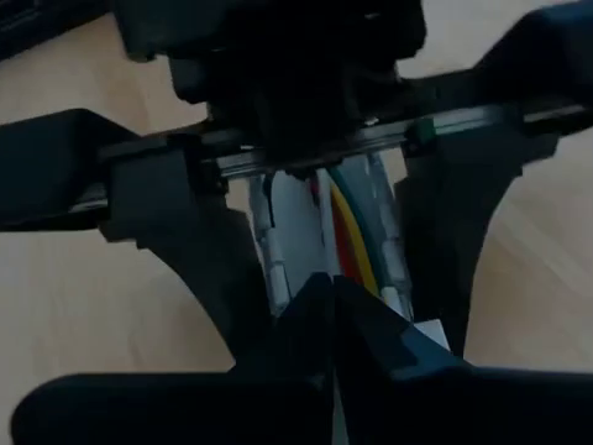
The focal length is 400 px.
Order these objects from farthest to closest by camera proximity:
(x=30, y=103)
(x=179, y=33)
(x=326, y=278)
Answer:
(x=30, y=103), (x=326, y=278), (x=179, y=33)

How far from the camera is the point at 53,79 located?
250 millimetres

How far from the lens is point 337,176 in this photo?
12.3 centimetres

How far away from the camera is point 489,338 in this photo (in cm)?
13.8

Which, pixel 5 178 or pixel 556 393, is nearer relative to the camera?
pixel 556 393

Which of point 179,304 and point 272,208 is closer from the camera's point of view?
point 272,208

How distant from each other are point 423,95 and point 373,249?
44 mm

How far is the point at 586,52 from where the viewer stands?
0.263 ft

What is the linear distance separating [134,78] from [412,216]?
0.191 metres

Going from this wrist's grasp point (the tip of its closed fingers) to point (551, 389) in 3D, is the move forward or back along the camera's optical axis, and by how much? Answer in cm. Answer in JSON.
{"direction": "back", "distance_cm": 7.4}

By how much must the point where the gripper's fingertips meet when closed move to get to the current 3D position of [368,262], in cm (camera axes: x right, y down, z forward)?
(1.3, -0.7, 1.0)

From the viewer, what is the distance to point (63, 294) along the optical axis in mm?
171

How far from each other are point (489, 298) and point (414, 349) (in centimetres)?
9.3

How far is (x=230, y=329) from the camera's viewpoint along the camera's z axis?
115 mm

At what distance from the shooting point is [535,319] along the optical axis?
138 millimetres

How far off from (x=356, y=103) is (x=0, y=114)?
0.811ft

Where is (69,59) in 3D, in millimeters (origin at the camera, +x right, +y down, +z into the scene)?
(-148, -106, 257)

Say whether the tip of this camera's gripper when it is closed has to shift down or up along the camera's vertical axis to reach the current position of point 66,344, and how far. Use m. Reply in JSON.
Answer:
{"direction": "down", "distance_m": 0.031}

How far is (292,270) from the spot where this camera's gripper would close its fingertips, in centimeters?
1.3

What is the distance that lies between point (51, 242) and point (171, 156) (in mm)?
125

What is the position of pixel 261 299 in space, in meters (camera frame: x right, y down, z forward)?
(-0.010, 0.022, 0.117)

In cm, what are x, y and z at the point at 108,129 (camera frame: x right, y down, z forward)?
(-4.9, -2.4, 10.3)

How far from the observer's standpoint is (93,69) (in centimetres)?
24.7

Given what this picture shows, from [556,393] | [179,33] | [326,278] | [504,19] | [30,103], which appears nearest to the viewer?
[556,393]

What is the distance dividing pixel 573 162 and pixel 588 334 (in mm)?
70

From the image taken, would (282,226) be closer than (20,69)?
Yes

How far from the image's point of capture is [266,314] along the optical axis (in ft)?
0.387
